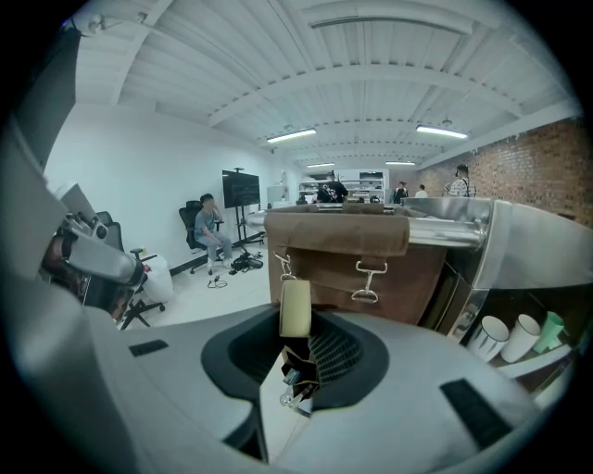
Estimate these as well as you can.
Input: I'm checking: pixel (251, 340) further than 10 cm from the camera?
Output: no
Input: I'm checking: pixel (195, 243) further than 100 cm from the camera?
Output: yes
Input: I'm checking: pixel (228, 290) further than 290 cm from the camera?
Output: no
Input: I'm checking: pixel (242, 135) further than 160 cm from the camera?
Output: yes
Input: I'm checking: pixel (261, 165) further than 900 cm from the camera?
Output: no
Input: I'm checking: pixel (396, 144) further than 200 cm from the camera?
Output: yes
